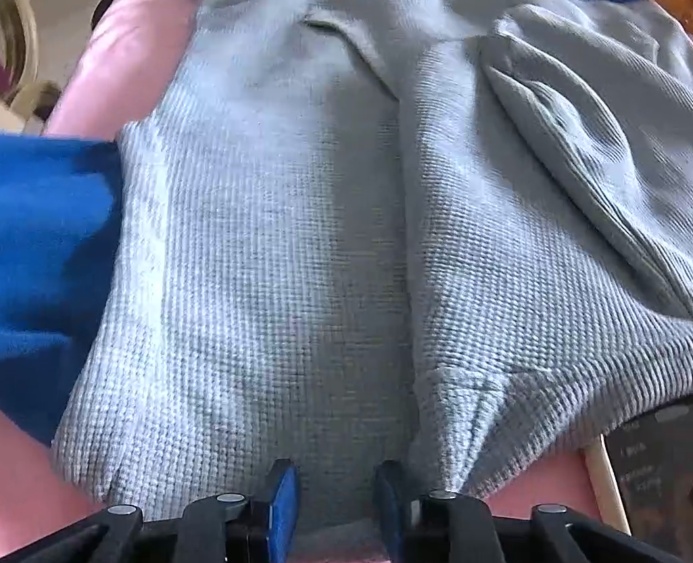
<question>I wonder if the phone @ (690,489) is further away from the camera than the pink cloth @ (136,37).</question>
<answer>Nope.</answer>
<question>camera to point (437,107) longer than camera to point (518,282)?</question>
<answer>Yep.</answer>
<question>I need to know which of point (440,530) and point (623,227) is farther from the camera.</question>
<answer>point (623,227)</answer>
<question>What is the depth value of point (303,85)? (in cm)</question>
<answer>26.0</answer>
<question>How far back from the lens is point (316,257)? (in cm)</question>
<answer>19.7</answer>
<question>I'd like the distance from the camera to point (274,322). (in cm)</question>
<answer>17.9</answer>
<question>Could you work out the distance between the pink cloth @ (136,37) and point (518,282)? (in cm)</question>
<answer>32.9</answer>
